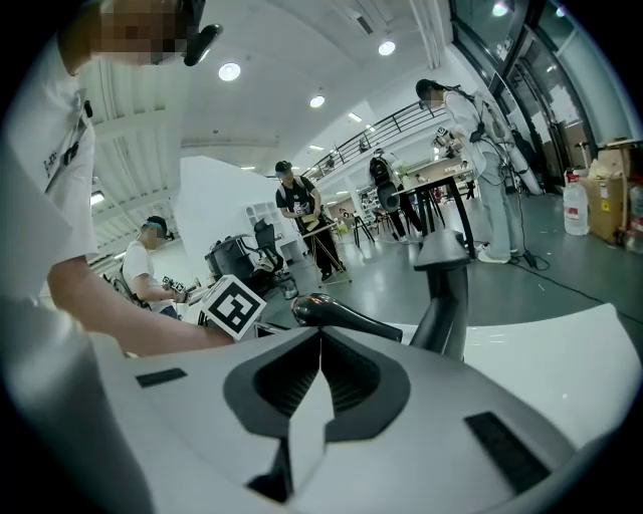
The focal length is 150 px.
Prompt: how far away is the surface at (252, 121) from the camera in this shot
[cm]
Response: 444.0 cm.

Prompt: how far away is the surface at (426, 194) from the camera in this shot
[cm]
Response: 136.4 cm.

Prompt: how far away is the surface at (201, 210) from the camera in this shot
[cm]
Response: 251.9 cm.

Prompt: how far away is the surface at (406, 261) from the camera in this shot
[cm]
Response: 159.5 cm.

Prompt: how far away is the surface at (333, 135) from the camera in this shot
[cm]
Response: 666.3 cm.

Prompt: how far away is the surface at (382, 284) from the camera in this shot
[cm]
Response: 134.3 cm.

